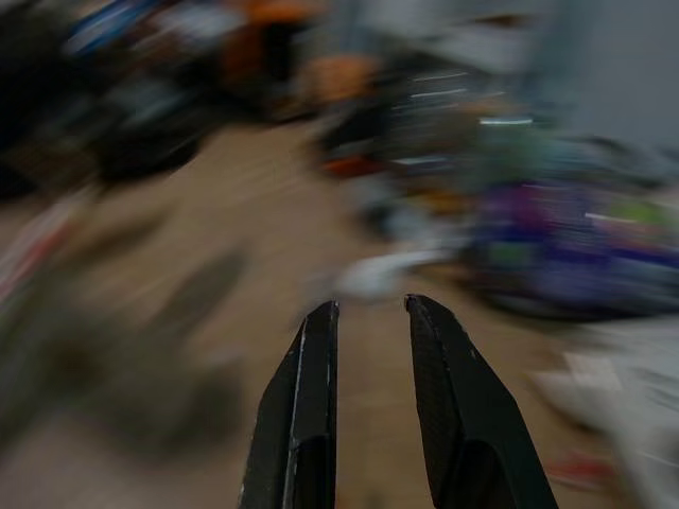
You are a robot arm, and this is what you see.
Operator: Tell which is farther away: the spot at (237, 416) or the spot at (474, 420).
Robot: spot at (237, 416)
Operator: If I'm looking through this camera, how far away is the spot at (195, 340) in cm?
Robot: 19.1
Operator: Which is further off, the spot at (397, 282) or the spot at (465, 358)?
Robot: spot at (397, 282)
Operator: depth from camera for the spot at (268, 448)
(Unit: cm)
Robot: 6.5
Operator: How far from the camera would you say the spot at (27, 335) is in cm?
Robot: 17.9
